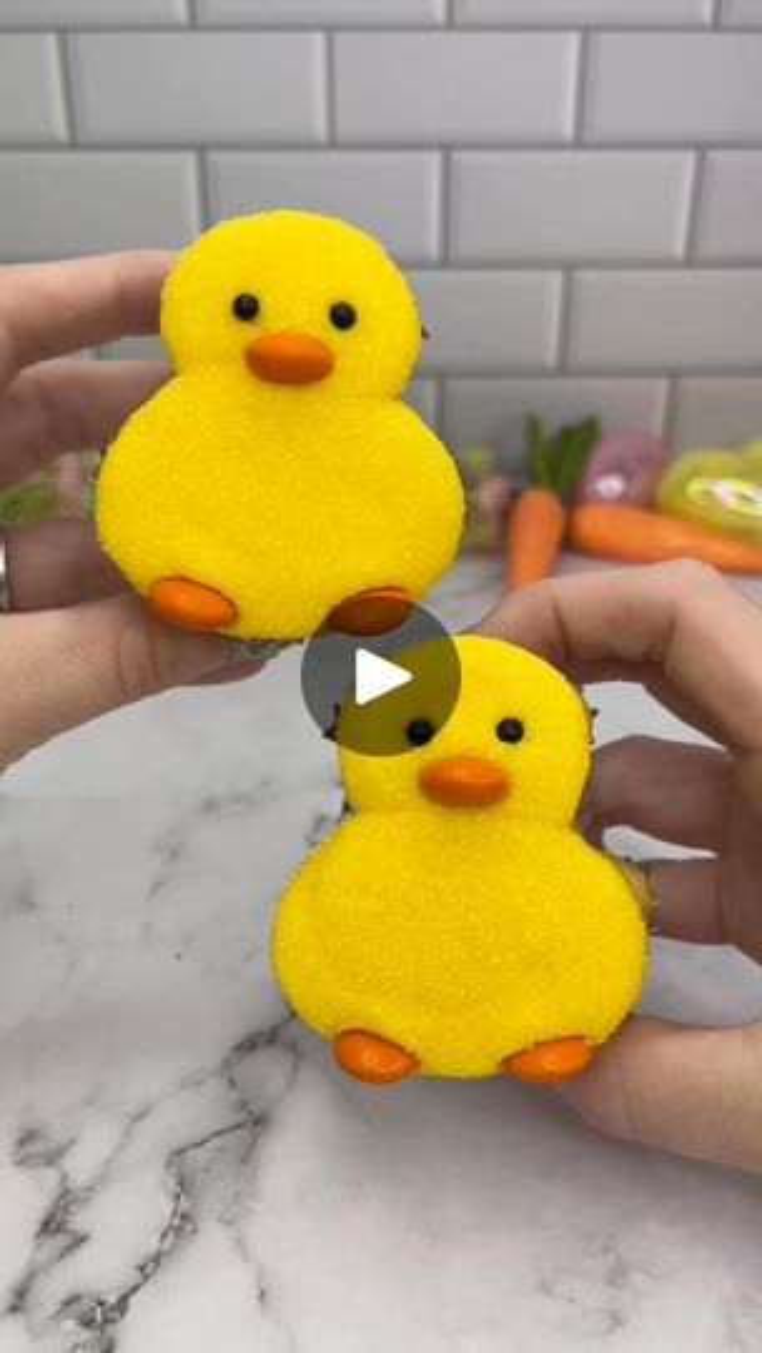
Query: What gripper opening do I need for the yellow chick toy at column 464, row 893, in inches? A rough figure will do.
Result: My estimate is 2 in.
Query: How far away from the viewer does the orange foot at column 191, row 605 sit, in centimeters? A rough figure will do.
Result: Roughly 31 cm.
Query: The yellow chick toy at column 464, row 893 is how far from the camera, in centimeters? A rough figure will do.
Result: Somewhere near 32 cm.
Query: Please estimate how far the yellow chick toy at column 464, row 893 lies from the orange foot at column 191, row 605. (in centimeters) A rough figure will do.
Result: 7 cm or so.
